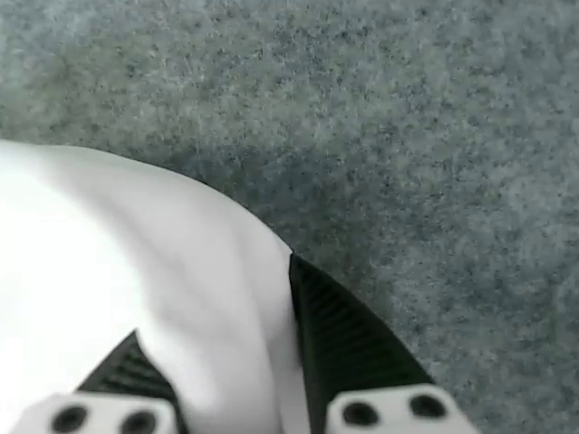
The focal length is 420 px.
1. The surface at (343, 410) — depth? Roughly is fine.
roughly 8 centimeters
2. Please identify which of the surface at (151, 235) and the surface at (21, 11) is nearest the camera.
the surface at (151, 235)
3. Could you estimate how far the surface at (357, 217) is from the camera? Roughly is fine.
roughly 15 centimeters
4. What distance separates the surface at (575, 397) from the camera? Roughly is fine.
roughly 15 centimeters
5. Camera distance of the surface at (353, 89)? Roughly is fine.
roughly 14 centimeters
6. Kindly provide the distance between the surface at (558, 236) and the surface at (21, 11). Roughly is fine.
roughly 20 centimeters
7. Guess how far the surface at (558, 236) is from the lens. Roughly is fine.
roughly 14 centimeters
